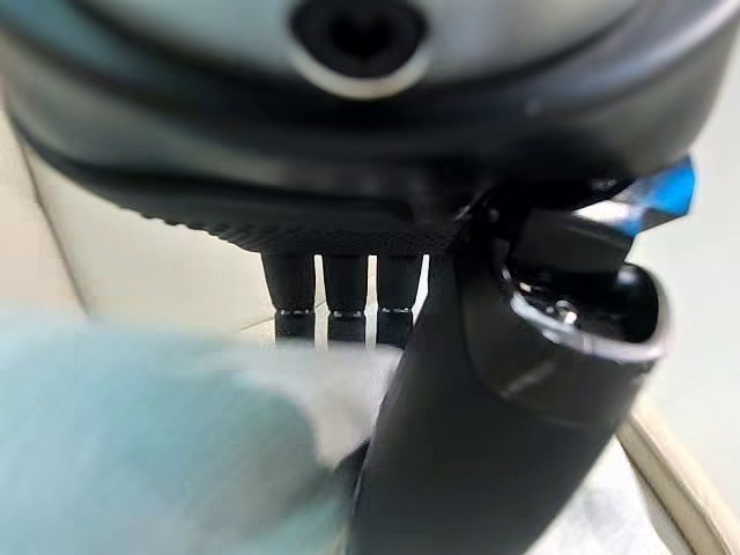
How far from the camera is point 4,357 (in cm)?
8.8

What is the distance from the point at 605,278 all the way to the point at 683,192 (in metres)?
0.021

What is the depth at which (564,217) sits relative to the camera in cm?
6.2

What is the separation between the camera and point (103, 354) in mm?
87

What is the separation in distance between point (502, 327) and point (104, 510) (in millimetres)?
93

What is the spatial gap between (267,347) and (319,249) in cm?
3.2

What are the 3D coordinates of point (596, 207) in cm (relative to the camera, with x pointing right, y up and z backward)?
(3.8, 1.5, -6.3)

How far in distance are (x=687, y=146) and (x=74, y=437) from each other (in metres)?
0.139

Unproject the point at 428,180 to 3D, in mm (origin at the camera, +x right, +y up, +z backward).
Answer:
(8, 20, -64)

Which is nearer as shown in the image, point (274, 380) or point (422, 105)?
point (422, 105)

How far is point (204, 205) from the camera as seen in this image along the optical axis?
2.60 inches

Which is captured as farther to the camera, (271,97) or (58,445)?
(58,445)

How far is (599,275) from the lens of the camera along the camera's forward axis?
67 mm

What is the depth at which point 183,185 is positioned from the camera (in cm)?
6.2

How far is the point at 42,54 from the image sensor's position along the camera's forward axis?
1.81 inches

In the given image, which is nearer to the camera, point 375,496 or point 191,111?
point 191,111

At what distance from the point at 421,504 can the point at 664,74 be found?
9.0cm

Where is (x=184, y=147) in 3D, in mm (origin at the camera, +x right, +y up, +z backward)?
(-33, 23, -57)

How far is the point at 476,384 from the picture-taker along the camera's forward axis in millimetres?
67

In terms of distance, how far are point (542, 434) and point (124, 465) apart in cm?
9.0

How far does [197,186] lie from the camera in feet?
0.205
